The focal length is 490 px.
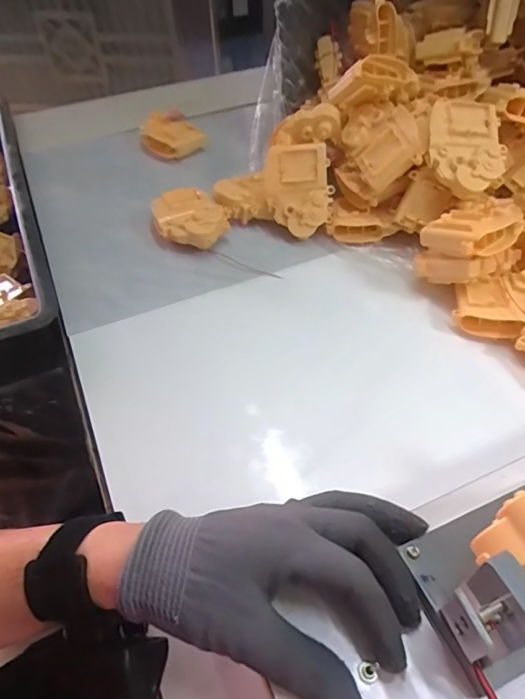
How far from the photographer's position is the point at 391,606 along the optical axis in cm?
23.1

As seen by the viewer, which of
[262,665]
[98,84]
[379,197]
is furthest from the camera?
[98,84]

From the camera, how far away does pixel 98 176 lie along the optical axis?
2.092ft

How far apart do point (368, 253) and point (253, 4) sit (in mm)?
1582

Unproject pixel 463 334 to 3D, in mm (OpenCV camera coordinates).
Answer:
(185, -13, 450)

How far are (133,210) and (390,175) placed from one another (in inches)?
12.06

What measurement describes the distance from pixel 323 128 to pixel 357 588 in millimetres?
457

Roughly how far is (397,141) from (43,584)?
18.15 inches

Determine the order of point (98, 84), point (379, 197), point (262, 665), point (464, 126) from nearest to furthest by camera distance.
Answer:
1. point (262, 665)
2. point (464, 126)
3. point (379, 197)
4. point (98, 84)

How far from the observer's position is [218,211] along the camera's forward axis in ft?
1.74

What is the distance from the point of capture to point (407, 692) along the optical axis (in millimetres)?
221

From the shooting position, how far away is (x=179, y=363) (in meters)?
0.50

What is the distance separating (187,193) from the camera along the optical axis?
55.1 centimetres

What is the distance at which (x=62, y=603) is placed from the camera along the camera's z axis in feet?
0.83

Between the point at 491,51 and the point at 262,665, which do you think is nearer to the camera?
the point at 262,665

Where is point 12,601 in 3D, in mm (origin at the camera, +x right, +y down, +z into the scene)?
(-133, 134, 260)

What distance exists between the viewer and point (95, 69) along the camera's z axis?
1524 millimetres

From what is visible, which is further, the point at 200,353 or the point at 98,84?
the point at 98,84

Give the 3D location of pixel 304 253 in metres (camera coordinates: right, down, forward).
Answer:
(0.045, -0.105, 0.532)

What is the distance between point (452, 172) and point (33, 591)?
0.47 m

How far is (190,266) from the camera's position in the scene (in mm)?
521

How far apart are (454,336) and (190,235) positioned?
281 mm
